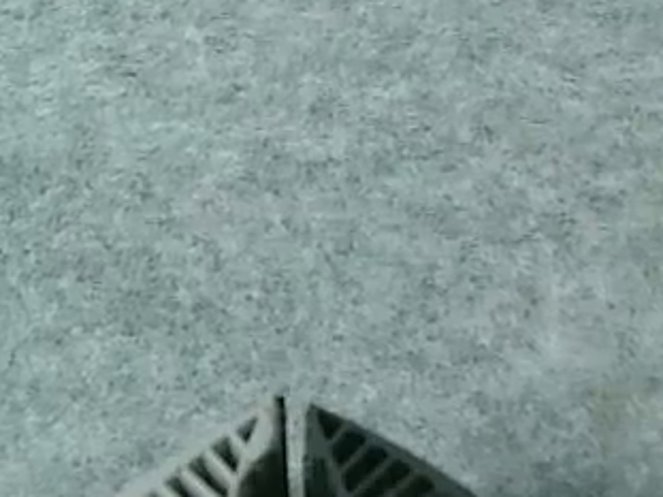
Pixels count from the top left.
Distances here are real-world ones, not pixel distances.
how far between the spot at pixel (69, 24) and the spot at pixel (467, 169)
approx 0.117 metres
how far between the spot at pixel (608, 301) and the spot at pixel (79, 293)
approx 0.113 metres
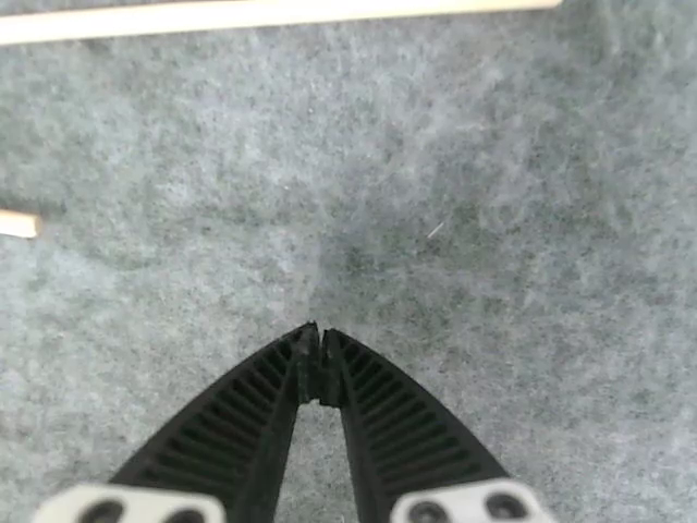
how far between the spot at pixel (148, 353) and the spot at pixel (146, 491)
approx 0.064 metres
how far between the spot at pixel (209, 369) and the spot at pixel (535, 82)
approx 0.111 metres
